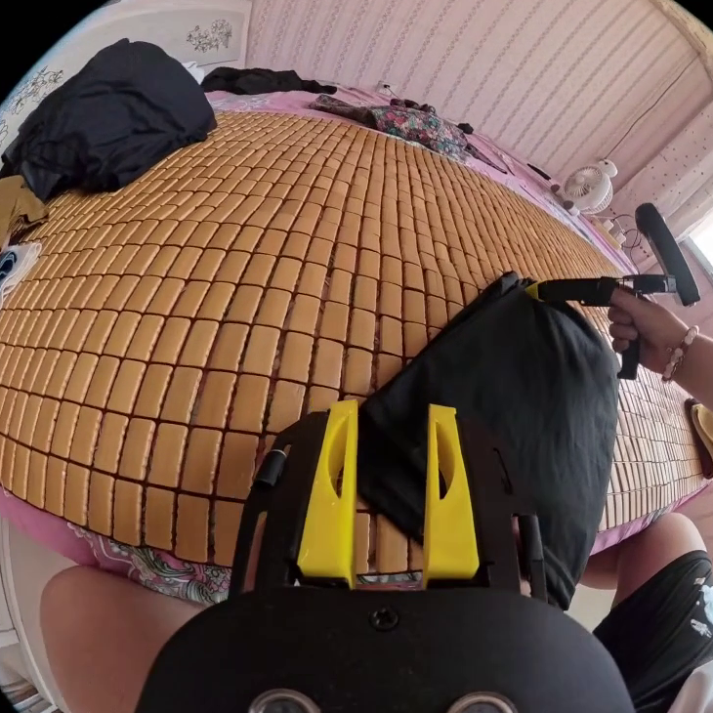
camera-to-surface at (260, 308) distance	23 cm
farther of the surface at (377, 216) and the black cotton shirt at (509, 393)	the surface at (377, 216)
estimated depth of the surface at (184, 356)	19 cm
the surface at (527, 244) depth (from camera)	49 cm
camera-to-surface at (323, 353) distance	22 cm
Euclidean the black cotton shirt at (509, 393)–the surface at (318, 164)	45 cm
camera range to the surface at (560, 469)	20 cm
